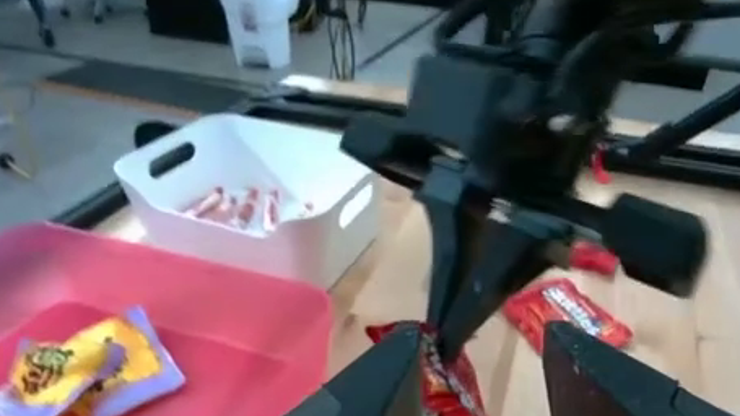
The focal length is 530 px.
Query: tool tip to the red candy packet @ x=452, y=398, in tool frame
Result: 0.4 cm to the left, 8.5 cm down, 9.8 cm forward
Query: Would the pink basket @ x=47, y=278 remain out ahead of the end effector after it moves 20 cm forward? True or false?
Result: true
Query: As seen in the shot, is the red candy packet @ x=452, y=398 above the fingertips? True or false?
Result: false
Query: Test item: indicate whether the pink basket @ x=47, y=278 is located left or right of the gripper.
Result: left
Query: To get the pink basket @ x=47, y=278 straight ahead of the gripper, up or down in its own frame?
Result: down
